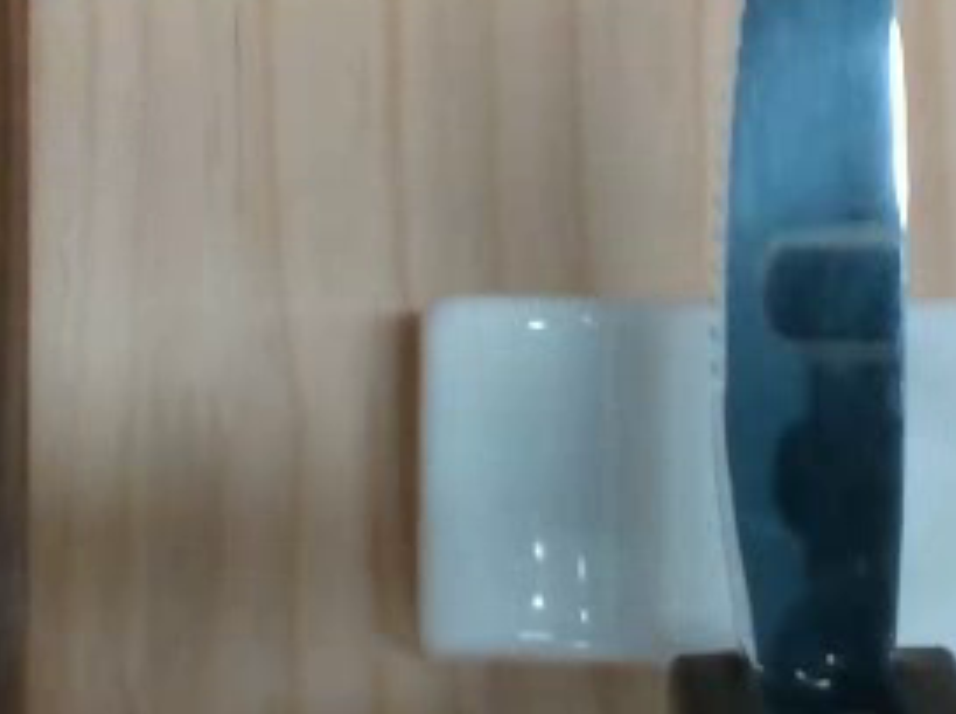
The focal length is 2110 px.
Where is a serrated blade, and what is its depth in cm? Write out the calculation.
Position in the image: (814, 187)
Endpoints: (726, 199), (901, 199)
Size in the image = 901 − 726 = 175 px
Actual size ≈ 1.5 cm
Distance = focal length × actual size ÷ size in the image = 2110 × 1.5 ÷ 175 = 18.1 cm
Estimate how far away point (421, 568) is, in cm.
25.1
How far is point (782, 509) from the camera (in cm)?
18.8
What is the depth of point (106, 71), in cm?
27.7
